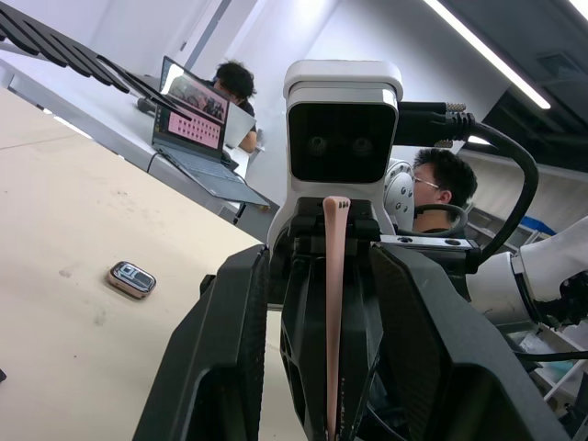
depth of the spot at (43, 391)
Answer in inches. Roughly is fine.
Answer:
Approx. 8 in
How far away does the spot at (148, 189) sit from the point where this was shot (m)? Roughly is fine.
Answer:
Approx. 0.58 m
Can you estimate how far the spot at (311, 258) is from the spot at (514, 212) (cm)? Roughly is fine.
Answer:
Approx. 10 cm
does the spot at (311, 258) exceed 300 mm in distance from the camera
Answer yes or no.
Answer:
No
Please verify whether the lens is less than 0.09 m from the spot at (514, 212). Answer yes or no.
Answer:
No
